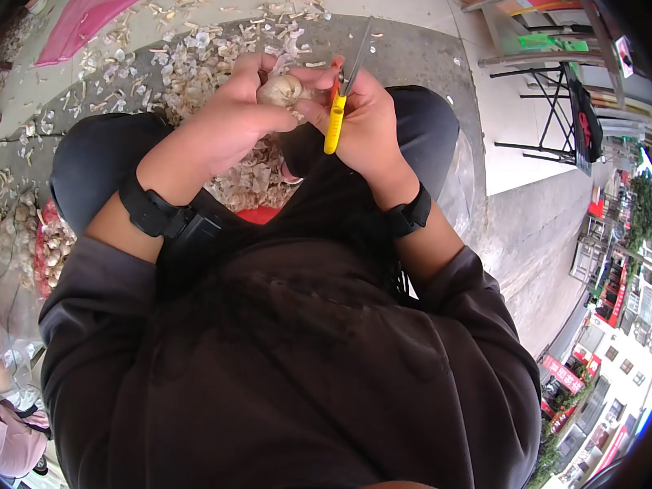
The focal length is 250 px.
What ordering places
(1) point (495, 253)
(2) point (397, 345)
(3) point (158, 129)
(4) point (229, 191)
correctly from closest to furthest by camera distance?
(2) point (397, 345)
(3) point (158, 129)
(4) point (229, 191)
(1) point (495, 253)

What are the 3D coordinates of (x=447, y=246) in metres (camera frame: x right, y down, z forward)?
(0.147, 0.003, 0.278)

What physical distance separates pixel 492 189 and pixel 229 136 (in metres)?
1.289

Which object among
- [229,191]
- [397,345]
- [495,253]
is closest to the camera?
[397,345]

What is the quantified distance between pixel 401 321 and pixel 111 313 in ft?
0.845

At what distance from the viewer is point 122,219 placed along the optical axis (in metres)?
0.161

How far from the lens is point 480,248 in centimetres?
116.3

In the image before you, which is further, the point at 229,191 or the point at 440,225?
the point at 229,191

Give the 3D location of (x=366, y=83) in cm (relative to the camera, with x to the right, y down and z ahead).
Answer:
(4.0, -14.5, 19.1)

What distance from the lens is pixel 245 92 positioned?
0.174 metres

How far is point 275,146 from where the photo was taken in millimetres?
643

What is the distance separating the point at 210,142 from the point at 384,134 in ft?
0.511

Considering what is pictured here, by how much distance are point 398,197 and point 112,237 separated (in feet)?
0.938

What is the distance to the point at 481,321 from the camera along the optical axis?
21.3 cm

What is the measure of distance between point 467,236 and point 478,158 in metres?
0.380

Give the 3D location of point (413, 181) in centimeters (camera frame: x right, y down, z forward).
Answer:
(9.7, -6.8, 25.9)

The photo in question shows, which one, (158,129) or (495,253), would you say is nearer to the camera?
(158,129)

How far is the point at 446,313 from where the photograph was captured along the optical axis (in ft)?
0.875

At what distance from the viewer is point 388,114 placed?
20.8cm

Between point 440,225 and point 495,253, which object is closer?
point 440,225

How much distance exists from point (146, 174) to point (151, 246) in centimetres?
7.2

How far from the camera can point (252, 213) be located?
0.676 m

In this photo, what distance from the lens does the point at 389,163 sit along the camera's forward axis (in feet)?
0.773
